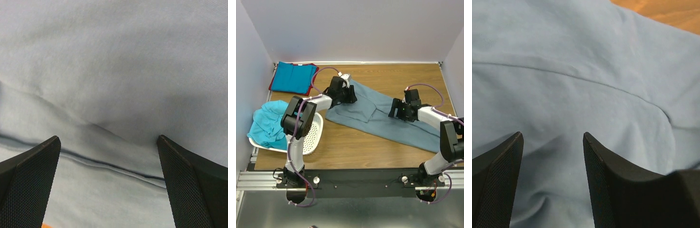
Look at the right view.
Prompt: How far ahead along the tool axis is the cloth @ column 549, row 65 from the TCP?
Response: ~5.3 cm

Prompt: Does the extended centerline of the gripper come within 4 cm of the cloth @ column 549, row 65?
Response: yes

